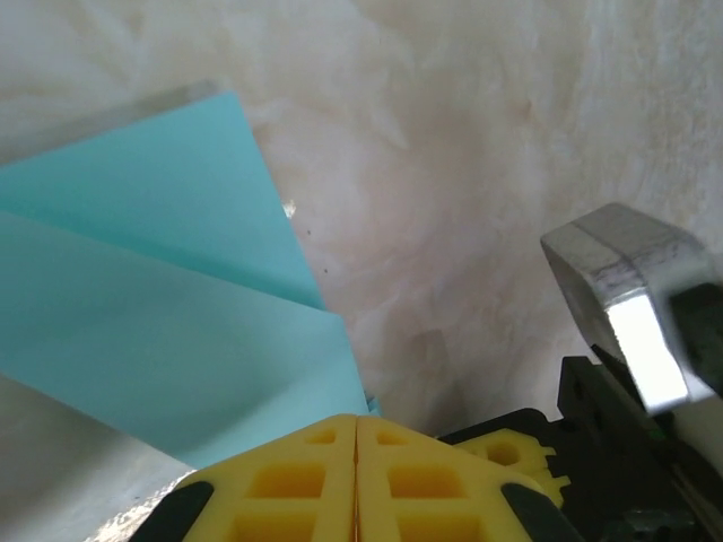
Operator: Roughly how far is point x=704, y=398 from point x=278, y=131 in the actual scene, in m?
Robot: They're about 0.111 m apart.
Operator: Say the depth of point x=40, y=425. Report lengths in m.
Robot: Around 0.087 m.
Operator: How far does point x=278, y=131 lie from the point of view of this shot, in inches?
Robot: 4.6 in.
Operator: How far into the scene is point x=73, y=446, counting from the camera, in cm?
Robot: I'd estimate 9.1 cm.
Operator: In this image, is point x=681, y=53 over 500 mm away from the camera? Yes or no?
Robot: no
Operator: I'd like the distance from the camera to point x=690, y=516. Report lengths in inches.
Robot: Estimated at 3.9 in.
